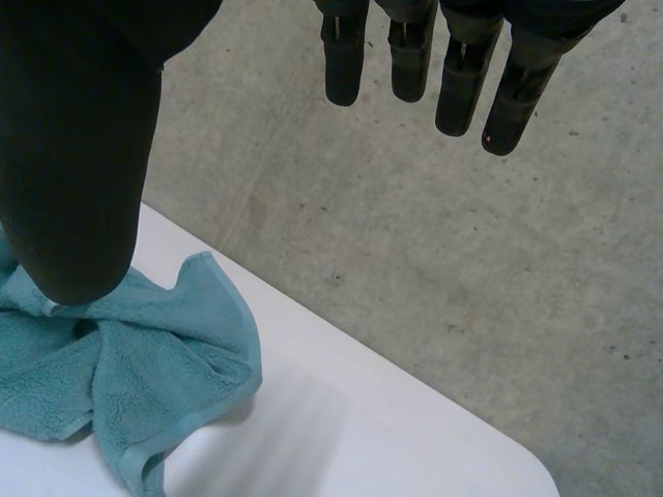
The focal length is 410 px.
> Please tell me whether the spot at <223, 460> or the spot at <515, 250> is farther from the camera.
the spot at <515, 250>
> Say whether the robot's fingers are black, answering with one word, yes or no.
Yes
> Looking at this photo, would you say the spot at <411, 268> is nearer to the camera than the table at pixel <362, 434>?
no
> What's the camera depth reading for the spot at <305, 373>, in centimeters?
58.6 centimeters
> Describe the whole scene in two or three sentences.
A crumpled teal towel lies on a white surface with a rounded corner. Black robotic fingers reach in from the top of the view, with a larger black digit on the left partly covering the towel. Beyond the white surface is a speckled grey floor that looks like concrete.
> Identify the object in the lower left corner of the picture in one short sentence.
It is a crumpled teal towel.
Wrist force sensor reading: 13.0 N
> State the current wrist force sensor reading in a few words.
13.0 N
